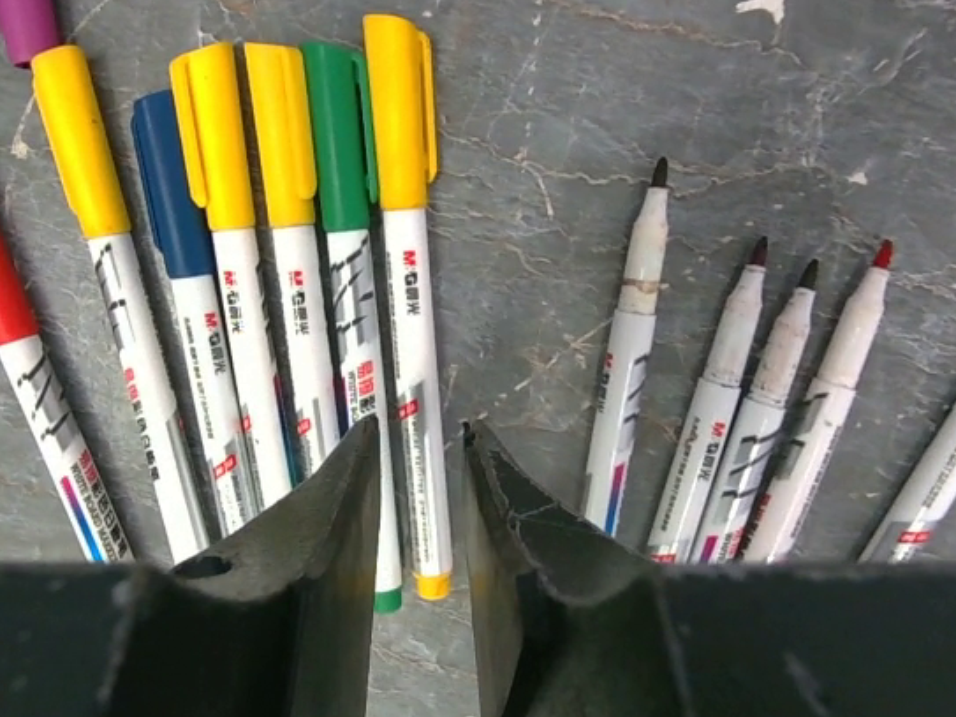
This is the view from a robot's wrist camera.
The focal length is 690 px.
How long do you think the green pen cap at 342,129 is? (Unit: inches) About 1.6 in.
